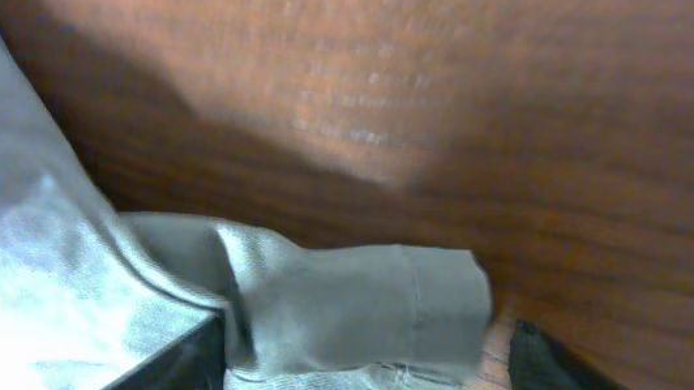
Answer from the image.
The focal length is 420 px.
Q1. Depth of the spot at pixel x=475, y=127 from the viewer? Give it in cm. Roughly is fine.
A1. 10 centimetres or so.

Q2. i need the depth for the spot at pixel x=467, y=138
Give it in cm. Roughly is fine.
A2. About 10 centimetres.

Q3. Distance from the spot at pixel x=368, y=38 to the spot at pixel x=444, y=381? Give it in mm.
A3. About 90 millimetres apart.

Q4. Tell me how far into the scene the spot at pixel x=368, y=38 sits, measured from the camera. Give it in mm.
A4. 110 millimetres or so.

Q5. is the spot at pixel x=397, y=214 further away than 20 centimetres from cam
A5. No

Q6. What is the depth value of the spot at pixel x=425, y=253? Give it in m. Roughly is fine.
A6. About 0.11 metres from the camera.

